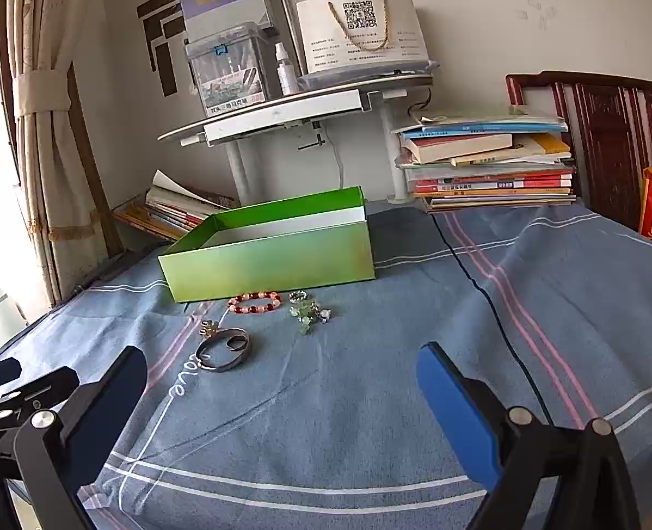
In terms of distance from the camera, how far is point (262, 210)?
575 millimetres

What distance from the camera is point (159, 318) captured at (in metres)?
0.392

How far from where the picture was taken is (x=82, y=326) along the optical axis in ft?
1.331

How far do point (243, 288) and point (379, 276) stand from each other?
170 mm

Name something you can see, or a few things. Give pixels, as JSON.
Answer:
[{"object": "bangle", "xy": [225, 349]}]

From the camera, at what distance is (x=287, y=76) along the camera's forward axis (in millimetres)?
565

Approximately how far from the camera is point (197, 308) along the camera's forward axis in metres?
0.408

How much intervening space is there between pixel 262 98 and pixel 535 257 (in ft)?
1.725

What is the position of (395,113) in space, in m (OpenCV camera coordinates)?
(0.151, -0.307, 0.632)

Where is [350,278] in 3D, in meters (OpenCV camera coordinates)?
(0.029, 0.016, 0.397)

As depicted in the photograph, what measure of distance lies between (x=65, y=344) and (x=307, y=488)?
0.407 meters

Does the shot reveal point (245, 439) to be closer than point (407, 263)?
Yes

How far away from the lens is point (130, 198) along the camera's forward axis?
2.412ft

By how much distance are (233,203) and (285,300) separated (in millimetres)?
445

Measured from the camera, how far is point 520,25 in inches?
22.13

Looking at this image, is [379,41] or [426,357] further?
[379,41]

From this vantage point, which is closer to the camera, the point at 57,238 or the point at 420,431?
the point at 420,431

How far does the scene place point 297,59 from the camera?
0.609 meters
